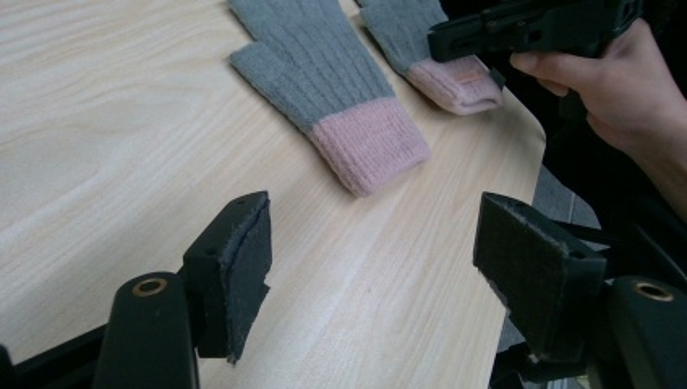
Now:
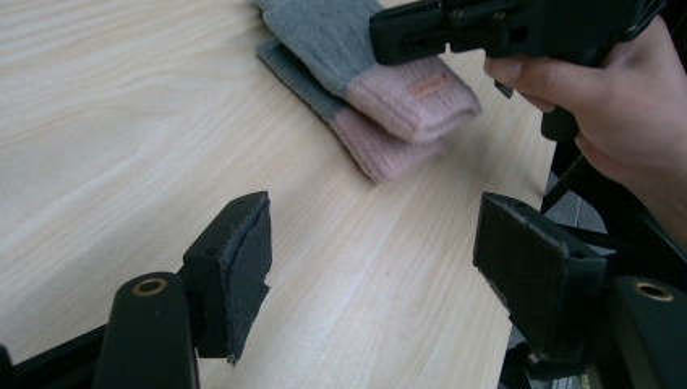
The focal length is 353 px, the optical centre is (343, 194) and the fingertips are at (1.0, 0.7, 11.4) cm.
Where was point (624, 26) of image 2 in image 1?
[610, 28]
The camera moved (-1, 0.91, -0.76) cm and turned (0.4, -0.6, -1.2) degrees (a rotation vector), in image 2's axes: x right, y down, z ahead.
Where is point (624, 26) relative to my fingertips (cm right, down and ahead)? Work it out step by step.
Match in image 1: (610, 28)
Lens distortion: small
Without the rotation = (610, 28) rotated by (-0.4, 0.6, 1.2) degrees = (618, 35)
Shift in y = 35 − 26 = 9 px, too small to triangulate
Estimated depth ≈ 15.9 cm
Right of the camera = (x − centre x) × depth ÷ focal length = (624 − 343) × 15.9 ÷ 353 = 12.7 cm
Down from the camera = (y − centre y) × depth ÷ focal length = (26 − 194) × 15.9 ÷ 353 = -7.6 cm
Offset = (right, down, depth) − fingertips = (12.7, -7.6, 15.9) − (1.0, 0.7, 11.4) = (11.7, -8.3, 4.5) cm
Would the fingertips close on that exact spot? no
